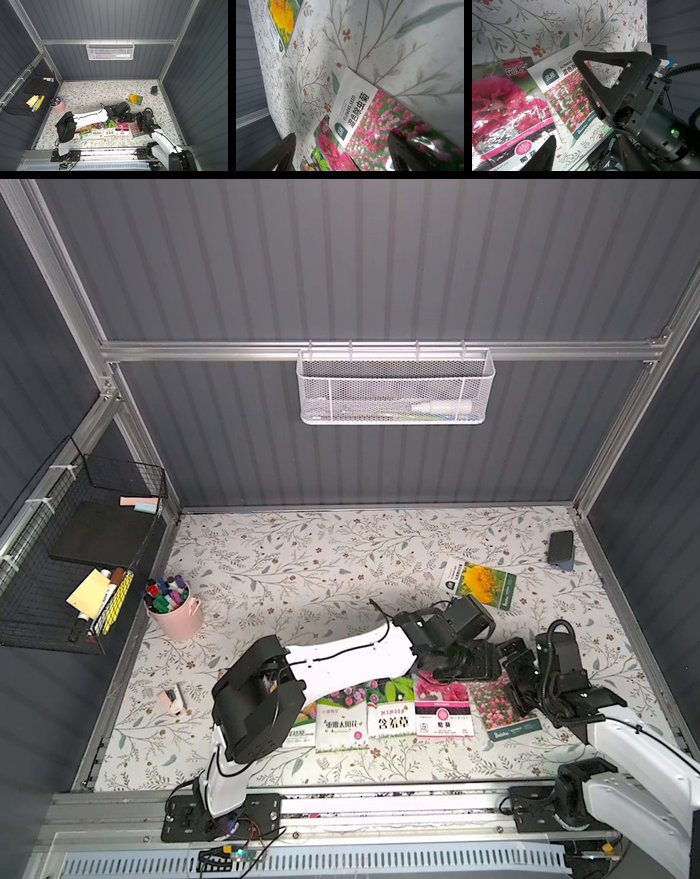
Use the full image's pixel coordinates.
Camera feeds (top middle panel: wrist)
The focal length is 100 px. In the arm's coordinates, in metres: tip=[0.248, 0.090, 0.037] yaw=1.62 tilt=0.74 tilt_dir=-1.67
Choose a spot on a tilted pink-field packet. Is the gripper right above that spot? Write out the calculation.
Tilted pink-field packet: at (366, 126)
Going straight down, the gripper lands at: (361, 121)
Offset right in the picture ≈ 0.007 m
Offset up in the picture ≈ -0.003 m
Picture right, in the arm's axes = (cos(yaw), sin(yaw)) = (cos(1.62), sin(1.62)) = (-0.049, 0.999)
Picture up, in the arm's axes = (-sin(yaw), cos(yaw)) = (-0.999, -0.049)
Move = offset right * picture right + offset up * picture up = 0.007 * (-0.049, 0.999) + (-0.003) * (-0.999, -0.049) = (0.003, 0.007) m
Target = tip + move = (0.248, 0.090) + (0.003, 0.007) = (0.251, 0.097) m
Distance to move = sqrt(0.003^2 + 0.007^2) = 0.008 m
Lined up (within 0.02 m)? 0.008 < 0.02, so yes
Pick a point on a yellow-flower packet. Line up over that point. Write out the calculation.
Yellow-flower packet: at (282, 22)
Going straight down, the gripper lands at: (361, 121)
Offset right in the picture ≈ -0.196 m
Offset up in the picture ≈ 0.121 m
Picture right, in the arm's axes = (cos(yaw), sin(yaw)) = (cos(1.62), sin(1.62)) = (-0.049, 0.999)
Picture up, in the arm's axes = (-sin(yaw), cos(yaw)) = (-0.999, -0.049)
Move = offset right * picture right + offset up * picture up = -0.196 * (-0.049, 0.999) + 0.121 * (-0.999, -0.049) = (-0.111, -0.202) m
Target = tip + move = (0.248, 0.090) + (-0.111, -0.202) = (0.137, -0.112) m
Distance to move = sqrt((-0.111)^2 + (-0.202)^2) = 0.230 m
Lined up already (within 0.02 m)? 0.230 >= 0.02, so no
